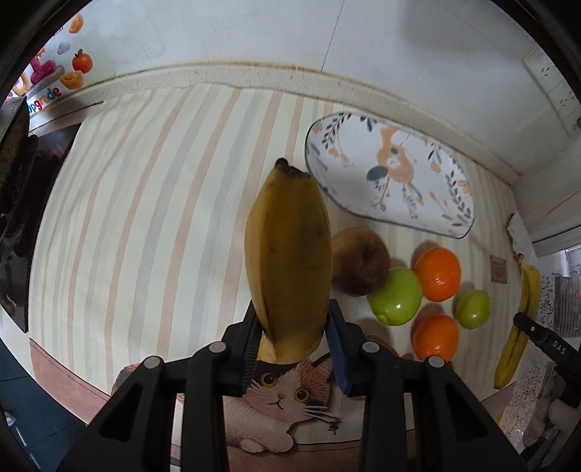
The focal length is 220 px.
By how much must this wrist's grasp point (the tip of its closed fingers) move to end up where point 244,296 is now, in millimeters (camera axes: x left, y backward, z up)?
(47, -82, -16)

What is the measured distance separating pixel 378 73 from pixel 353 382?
1.222ft

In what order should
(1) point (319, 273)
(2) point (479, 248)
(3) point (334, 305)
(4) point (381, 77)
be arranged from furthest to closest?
(2) point (479, 248), (4) point (381, 77), (3) point (334, 305), (1) point (319, 273)

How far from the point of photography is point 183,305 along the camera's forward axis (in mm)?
201

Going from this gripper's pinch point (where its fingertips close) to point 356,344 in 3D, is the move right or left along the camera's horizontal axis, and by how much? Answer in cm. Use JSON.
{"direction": "right", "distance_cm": 2.5}

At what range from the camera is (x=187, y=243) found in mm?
218

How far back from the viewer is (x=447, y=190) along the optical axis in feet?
0.937

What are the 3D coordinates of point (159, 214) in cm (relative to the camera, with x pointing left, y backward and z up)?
(15.1, -22.1, 3.6)

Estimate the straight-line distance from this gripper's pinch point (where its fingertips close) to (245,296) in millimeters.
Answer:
96

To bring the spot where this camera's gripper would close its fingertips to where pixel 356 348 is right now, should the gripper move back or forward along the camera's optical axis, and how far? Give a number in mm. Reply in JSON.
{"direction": "back", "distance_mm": 54}

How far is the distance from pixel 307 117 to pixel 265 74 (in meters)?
0.100

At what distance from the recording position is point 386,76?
0.800 ft

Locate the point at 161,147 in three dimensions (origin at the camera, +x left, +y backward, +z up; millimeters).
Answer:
(177, -242, 132)

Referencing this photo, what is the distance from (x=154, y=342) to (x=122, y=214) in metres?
0.157

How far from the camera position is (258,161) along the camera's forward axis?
0.255 m

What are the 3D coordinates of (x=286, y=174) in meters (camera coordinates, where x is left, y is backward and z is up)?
(0.002, -0.083, 0.027)

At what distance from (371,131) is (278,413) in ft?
1.229

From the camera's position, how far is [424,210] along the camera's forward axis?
0.876 ft

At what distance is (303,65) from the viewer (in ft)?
0.832

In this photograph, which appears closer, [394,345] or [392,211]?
[394,345]

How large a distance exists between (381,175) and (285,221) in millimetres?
240

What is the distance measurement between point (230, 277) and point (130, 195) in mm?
168

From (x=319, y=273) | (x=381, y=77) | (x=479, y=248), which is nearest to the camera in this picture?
(x=319, y=273)

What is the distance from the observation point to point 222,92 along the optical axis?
11.04 inches

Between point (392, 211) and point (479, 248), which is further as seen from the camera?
point (479, 248)

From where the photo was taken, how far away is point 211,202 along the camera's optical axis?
233mm

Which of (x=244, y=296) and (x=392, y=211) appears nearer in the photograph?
(x=244, y=296)
